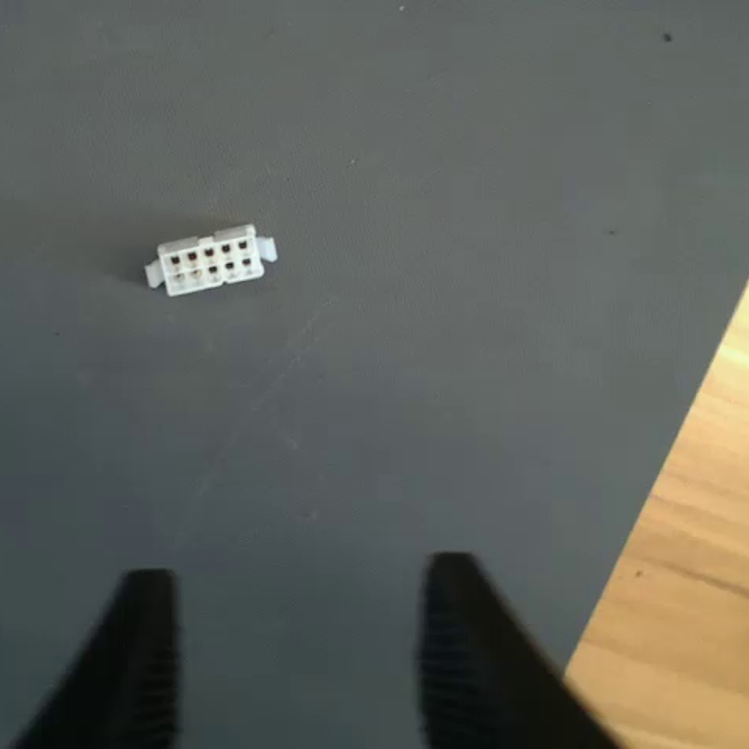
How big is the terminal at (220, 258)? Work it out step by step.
True size ≈ 3.3 cm
Edge pixels: (147, 275), (274, 246)
Size in pixels = sqrt((274 - 147)^2 + (275 - 246)^2) = 130 px
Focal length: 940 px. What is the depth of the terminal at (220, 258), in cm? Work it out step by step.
Distance from the camera = focal length * true size / size in pixels = 940 * 3.3 / 130 = 23.9 cm
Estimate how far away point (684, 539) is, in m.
0.264
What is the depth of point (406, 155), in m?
0.242
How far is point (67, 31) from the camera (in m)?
0.234
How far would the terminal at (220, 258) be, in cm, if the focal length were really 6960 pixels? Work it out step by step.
Distance from the camera = focal length * true size / size in pixels = 6960 * 3.3 / 130 = 176.7 cm
